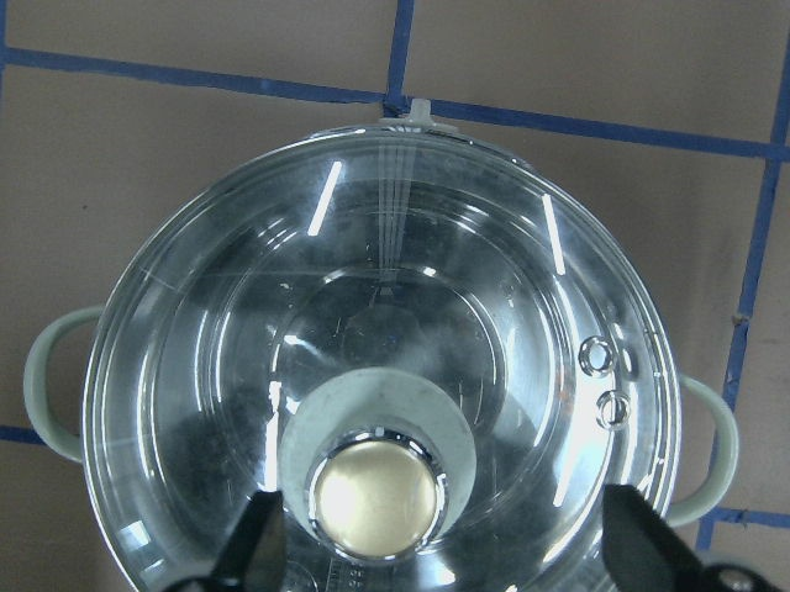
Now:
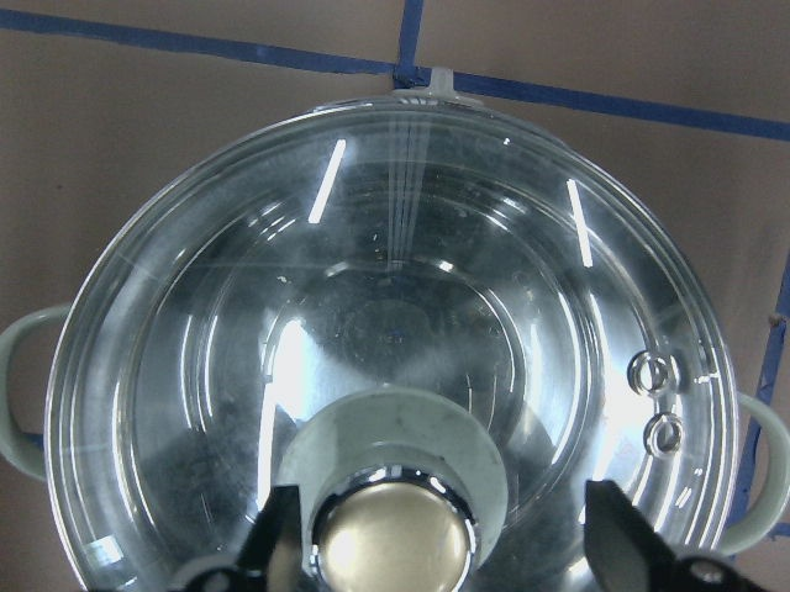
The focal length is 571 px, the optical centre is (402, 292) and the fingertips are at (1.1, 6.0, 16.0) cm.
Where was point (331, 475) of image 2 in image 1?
[324, 440]
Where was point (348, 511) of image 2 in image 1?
[337, 464]
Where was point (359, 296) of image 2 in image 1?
[354, 301]
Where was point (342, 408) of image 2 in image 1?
[334, 385]
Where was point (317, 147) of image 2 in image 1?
[313, 168]
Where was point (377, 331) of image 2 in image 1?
[370, 331]
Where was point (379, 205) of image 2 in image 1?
[370, 218]
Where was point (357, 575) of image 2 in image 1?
[344, 517]
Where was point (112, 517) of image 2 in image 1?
[141, 502]
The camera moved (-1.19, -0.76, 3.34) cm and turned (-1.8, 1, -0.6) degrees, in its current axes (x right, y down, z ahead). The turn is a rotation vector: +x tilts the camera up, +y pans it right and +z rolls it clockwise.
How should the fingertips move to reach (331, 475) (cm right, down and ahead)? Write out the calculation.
In image 1: (324, 440)
Lens distortion: small
With the camera's turn undone = (324, 440) rotated by (1.8, -1, 0.6) degrees = (313, 420)
Shift in y = 420 - 475 = -55 px
Pixels from centre = 420 - 292 = 128 px
Depth = (focal length × move down - pixels from centre × move ahead) / shift = (571 × (-0.76) - 128 × 3.34) / (-55) = (-433.96 - 427.52) / (-55) = -861.48 / (-55) = 15.7 cm
Right of the camera = (x - centre x) × depth / focal length = (331 - 402) × 15.7 / 571 = -2.0 cm
Down from the camera = (y - centre y) × depth / focal length = (475 - 292) × 15.7 / 571 = 5.0 cm
From the fingertips = (right, down, depth) - fingertips = (-2.0, 5.0, 15.7) - (1.1, 6.0, 16.0) = (-3.1, -1.0, -0.3) cm
Between the fingers? maybe
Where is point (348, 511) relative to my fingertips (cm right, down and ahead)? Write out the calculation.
In image 1: (337, 464)
Lens distortion: small
With the camera's turn undone = (337, 464) rotated by (1.8, -1, 0.6) degrees = (326, 444)
Shift in y = 444 - 511 = -67 px
Pixels from centre = 444 - 292 = 152 px
Depth = (focal length × move down - pixels from centre × move ahead) / shift = (571 × (-0.76) - 152 × 3.34) / (-67) = (-433.96 - 507.68) / (-67) = -941.64 / (-67) = 14.1 cm
Right of the camera = (x - centre x) × depth / focal length = (348 - 402) × 14.1 / 571 = -1.3 cm
Down from the camera = (y - centre y) × depth / focal length = (511 - 292) × 14.1 / 571 = 5.4 cm
From the fingertips = (right, down, depth) - fingertips = (-1.3, 5.4, 14.1) - (1.1, 6.0, 16.0) = (-2.4, -0.6, -1.9) cm
Between the fingers? maybe
